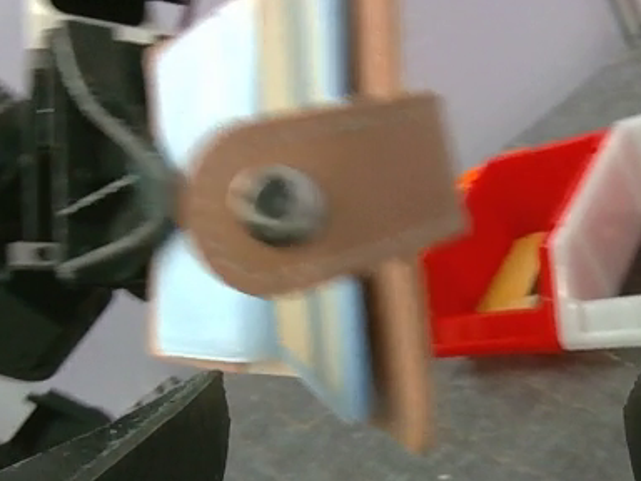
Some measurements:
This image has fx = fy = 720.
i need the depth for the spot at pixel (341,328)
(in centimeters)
14.2

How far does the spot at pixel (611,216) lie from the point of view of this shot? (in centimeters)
46.7

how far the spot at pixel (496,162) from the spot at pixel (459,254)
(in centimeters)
8.9

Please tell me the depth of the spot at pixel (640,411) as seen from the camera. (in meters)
0.126

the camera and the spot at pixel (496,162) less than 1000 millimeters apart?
yes

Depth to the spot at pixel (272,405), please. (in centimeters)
65.2

